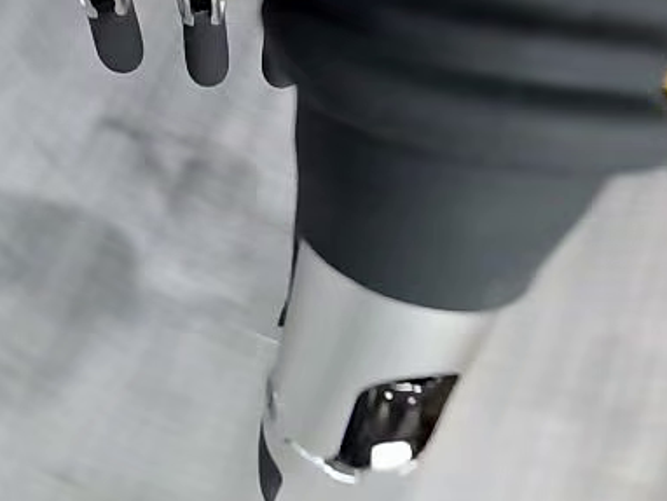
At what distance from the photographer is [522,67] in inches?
2.57

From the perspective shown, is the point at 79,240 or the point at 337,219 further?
the point at 79,240

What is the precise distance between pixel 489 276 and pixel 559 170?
2.0 centimetres

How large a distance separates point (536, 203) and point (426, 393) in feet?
0.147

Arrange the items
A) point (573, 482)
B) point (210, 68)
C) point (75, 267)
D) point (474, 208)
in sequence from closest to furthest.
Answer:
1. point (474, 208)
2. point (210, 68)
3. point (75, 267)
4. point (573, 482)

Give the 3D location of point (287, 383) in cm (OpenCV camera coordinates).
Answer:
(-1.0, 2.8, 11.6)

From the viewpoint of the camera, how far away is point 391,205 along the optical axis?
0.261 ft

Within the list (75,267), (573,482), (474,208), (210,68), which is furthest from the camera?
(573,482)

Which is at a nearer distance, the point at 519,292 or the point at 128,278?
the point at 519,292

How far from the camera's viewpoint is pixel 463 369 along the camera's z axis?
10.8 cm

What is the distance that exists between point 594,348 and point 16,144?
86.8 centimetres

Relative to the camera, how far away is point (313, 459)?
0.397 ft

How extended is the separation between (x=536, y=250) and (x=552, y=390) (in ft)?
2.747

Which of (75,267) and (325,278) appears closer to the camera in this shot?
(325,278)

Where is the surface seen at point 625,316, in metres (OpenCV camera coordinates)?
(0.466, 0.103, 0.925)

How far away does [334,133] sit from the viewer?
0.253 feet

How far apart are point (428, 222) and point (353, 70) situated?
0.083 feet

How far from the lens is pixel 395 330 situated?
93 millimetres

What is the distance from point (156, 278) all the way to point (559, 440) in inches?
25.51

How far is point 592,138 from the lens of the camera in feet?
0.232

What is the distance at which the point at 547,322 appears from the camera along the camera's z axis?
2.754ft

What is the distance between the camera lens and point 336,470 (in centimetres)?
12.0

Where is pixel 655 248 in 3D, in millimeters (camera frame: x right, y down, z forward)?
(536, -7, 960)
